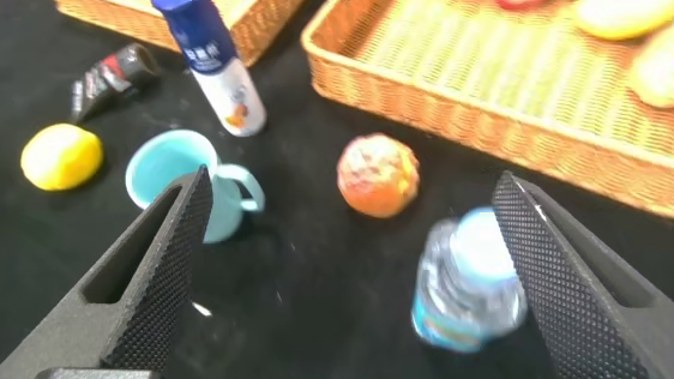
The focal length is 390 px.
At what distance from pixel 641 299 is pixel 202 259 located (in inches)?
14.51

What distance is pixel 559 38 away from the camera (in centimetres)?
45.6

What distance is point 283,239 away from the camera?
1.264 feet

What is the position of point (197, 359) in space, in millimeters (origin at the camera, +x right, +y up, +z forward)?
(-125, -152, 337)

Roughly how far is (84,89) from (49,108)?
0.07 meters

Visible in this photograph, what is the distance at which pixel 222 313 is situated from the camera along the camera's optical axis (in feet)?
1.16

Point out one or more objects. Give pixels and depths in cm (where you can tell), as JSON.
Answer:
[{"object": "water bottle", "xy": [463, 281]}, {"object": "round bun", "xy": [379, 173], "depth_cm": 34.7}]

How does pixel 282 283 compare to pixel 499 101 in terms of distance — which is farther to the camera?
pixel 499 101

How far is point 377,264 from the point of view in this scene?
1.179 feet

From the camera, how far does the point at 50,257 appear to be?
0.41 metres

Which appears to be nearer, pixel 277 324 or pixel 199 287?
pixel 277 324

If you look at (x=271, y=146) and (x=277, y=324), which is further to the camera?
(x=271, y=146)

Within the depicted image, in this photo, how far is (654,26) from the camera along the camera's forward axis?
40.4 centimetres

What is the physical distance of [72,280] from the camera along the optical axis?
39.0 centimetres

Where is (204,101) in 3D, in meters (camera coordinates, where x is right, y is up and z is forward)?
(-0.168, 0.111, 0.490)

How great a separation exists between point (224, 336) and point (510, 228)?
30.3cm

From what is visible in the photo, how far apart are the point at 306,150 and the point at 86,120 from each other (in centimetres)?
30.7

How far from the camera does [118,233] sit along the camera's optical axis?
0.41m
